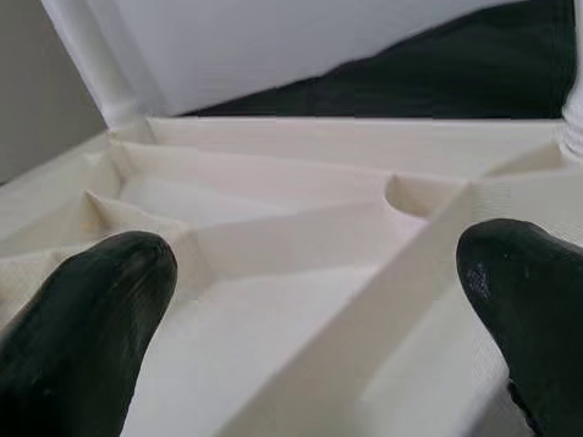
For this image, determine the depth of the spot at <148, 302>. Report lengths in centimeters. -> 8.8 cm.
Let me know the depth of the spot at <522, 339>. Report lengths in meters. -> 0.082 m.
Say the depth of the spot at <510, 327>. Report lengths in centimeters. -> 8.5 cm.
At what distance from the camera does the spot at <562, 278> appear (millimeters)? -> 74 mm.
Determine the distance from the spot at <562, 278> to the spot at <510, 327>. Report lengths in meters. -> 0.015 m.
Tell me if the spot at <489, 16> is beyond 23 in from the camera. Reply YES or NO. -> NO.
